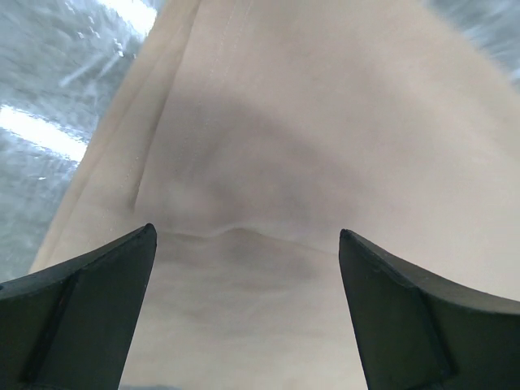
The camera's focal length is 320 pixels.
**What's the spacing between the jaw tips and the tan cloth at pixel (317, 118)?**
0.084 meters.

